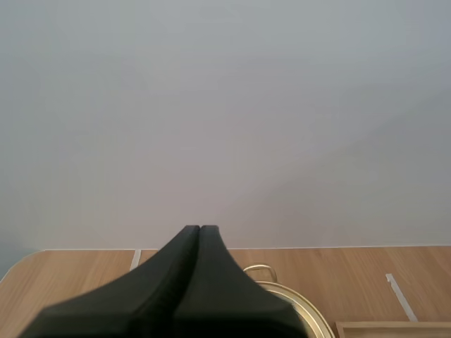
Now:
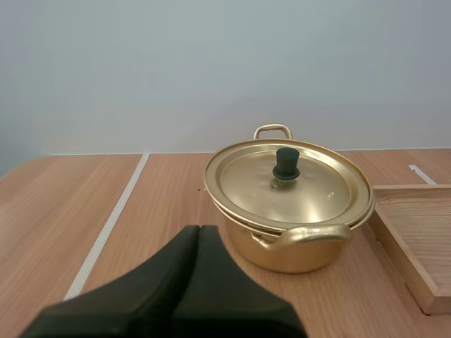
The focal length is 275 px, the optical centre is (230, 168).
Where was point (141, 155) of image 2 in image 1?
[133, 252]
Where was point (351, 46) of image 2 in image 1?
[337, 173]
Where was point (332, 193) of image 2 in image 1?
out of view
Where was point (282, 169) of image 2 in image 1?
out of view
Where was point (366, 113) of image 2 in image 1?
[349, 221]
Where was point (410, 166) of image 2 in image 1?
[387, 276]
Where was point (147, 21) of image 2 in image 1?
[136, 154]
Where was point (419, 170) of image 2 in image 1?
[395, 282]
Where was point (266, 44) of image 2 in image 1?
[255, 172]
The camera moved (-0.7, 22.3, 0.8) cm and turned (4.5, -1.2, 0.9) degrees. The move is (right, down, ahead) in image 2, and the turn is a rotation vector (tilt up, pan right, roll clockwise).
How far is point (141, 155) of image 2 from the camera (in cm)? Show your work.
In image 1: (133, 252)
Lens distortion: small
Without the rotation = (133, 252) rotated by (-4.5, 1.2, -0.9) degrees = (138, 277)
Disparity in y = 277 − 155 = 122 px
Pixels from centre = 277 − 168 = 109 px
Depth = (focal length × move down − pixels from centre × move ahead) ÷ disparity = (275 × 22.3 − 109 × 0.8) ÷ 122 = (6132.5 − 87.2) ÷ 122 = 6045.3 ÷ 122 = 49.6 cm
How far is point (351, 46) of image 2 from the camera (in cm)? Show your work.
In image 1: (337, 173)
Lens distortion: small
Without the rotation = (337, 173) rotated by (-4.5, 1.2, -0.9) degrees = (344, 193)
Disparity in y = 193 − 46 = 147 px
Pixels from centre = 193 − 168 = 25 px
Depth = (focal length × move down − pixels from centre × move ahead) ÷ disparity = (275 × 22.3 − 25 × 0.8) ÷ 147 = (6132.5 − 20) ÷ 147 = 6112.5 ÷ 147 = 41.6 cm
